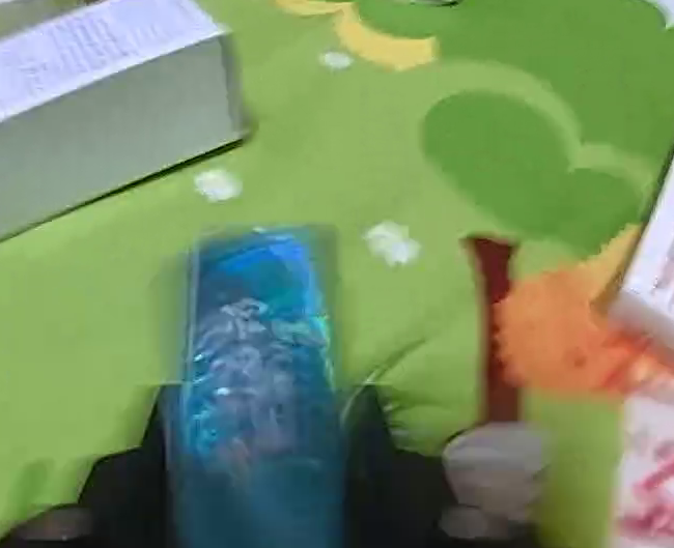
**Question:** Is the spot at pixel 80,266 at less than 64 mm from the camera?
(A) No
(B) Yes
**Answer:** A

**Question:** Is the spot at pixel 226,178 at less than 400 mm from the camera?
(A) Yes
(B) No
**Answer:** A

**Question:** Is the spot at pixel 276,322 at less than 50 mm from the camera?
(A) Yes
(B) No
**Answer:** B

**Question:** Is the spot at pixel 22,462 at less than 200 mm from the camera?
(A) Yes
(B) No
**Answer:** A

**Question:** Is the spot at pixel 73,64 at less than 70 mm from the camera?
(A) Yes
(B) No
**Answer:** B

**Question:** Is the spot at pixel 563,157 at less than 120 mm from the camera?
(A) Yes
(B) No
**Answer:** B

